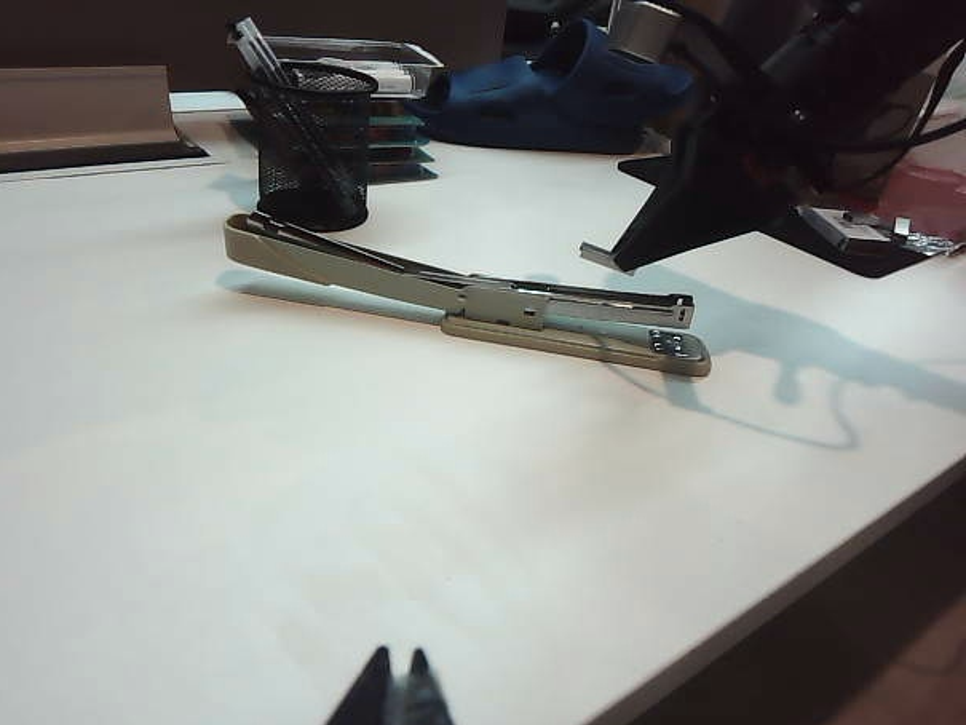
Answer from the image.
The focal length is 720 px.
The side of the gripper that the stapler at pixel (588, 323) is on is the right.
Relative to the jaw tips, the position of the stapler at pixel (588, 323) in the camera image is higher.
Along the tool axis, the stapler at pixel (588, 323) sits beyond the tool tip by 33.9 centimeters.
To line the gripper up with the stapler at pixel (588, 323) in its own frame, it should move 7.9 centimeters right and 10.1 centimeters down.
